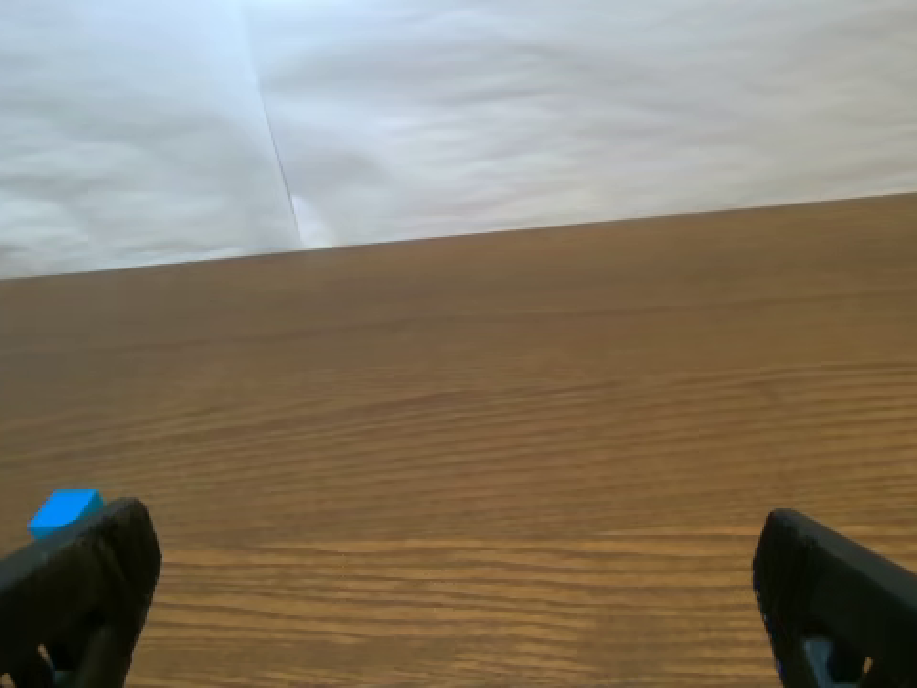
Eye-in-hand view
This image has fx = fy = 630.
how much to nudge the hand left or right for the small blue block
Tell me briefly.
Roughly 21.1 cm left for the small blue block.
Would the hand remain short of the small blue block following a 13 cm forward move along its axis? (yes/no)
Yes.
